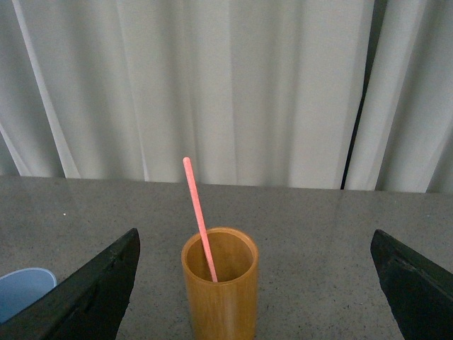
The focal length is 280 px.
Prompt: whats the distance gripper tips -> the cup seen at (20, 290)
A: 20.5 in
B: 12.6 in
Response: B

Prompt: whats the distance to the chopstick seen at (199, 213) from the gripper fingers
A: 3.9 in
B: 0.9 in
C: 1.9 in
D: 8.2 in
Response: D

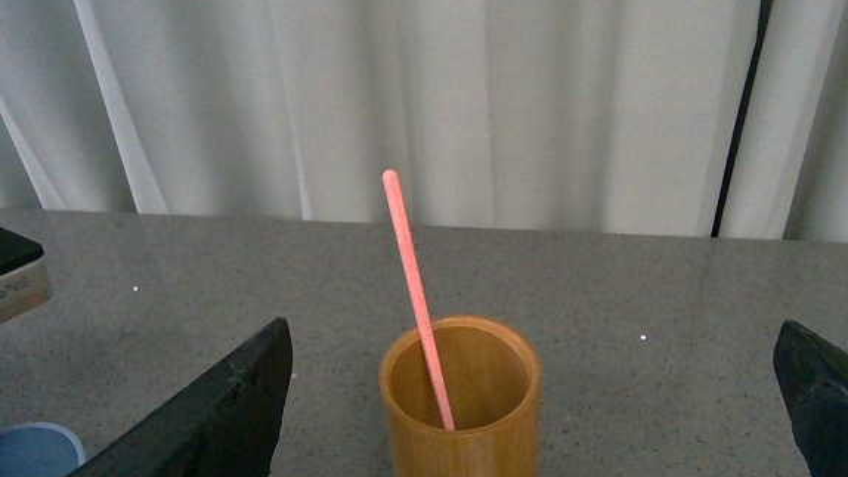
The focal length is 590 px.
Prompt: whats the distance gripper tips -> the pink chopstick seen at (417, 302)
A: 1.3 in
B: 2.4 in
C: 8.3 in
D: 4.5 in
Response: C

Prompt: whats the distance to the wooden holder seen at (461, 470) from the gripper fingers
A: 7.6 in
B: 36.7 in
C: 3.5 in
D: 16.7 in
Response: A

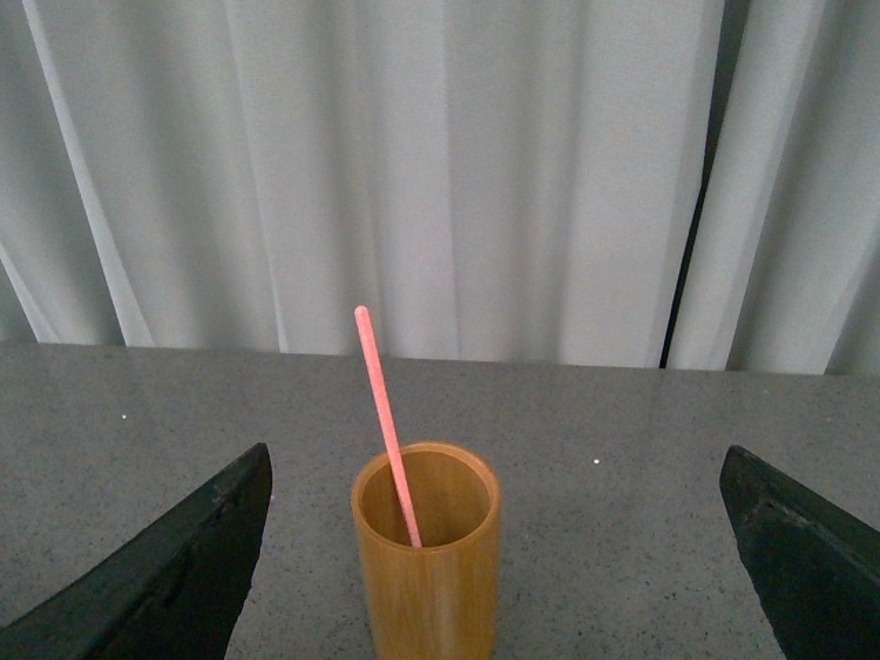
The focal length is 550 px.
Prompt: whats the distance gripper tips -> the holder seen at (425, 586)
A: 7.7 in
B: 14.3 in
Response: A

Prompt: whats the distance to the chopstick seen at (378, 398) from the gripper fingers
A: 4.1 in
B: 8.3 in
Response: B

